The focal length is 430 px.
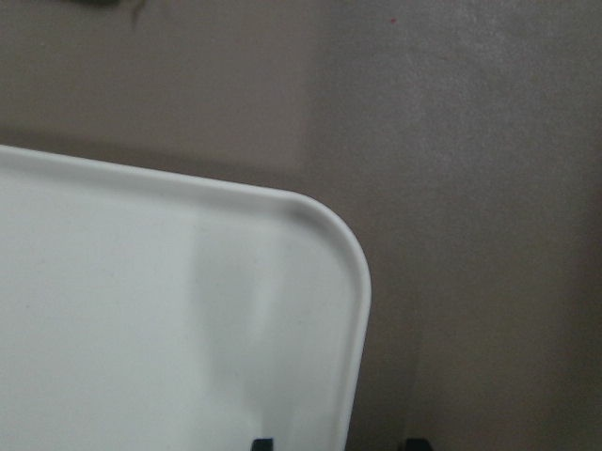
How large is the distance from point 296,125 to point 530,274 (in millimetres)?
102

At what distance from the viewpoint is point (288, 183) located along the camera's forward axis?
171mm

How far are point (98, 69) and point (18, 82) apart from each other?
0.133 feet

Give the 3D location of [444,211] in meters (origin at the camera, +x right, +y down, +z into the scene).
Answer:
(0.052, -0.004, 0.159)

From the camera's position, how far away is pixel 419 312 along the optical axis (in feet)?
0.525

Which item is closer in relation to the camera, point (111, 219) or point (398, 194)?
point (398, 194)

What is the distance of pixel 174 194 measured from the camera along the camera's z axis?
177mm

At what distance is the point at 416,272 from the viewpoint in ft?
0.527

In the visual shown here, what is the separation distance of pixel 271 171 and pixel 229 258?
0.038 metres

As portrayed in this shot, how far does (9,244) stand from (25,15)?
0.341ft

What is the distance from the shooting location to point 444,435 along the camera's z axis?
0.157m

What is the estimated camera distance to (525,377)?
15.3 centimetres

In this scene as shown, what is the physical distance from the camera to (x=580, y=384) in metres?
0.149

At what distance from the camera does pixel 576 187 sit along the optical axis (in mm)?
151

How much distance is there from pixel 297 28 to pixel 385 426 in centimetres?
15.6

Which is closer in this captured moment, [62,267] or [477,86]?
[477,86]

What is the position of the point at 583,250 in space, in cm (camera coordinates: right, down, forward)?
(9.8, 0.9, 15.0)

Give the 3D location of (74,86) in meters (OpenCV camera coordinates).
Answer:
(-0.099, -0.060, 0.190)

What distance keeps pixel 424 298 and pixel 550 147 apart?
6.9 centimetres

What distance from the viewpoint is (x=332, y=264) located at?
16.5cm
